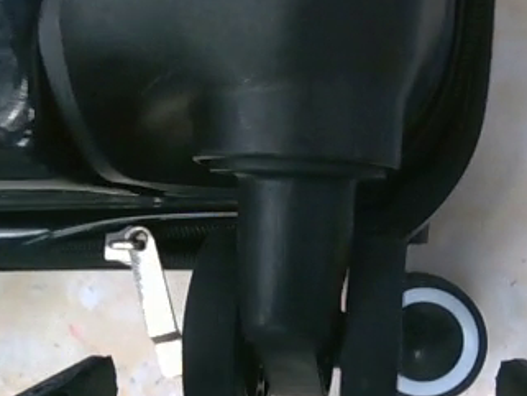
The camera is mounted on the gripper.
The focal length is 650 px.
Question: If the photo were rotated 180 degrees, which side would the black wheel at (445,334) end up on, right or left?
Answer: left

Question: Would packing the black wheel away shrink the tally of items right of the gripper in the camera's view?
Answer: yes

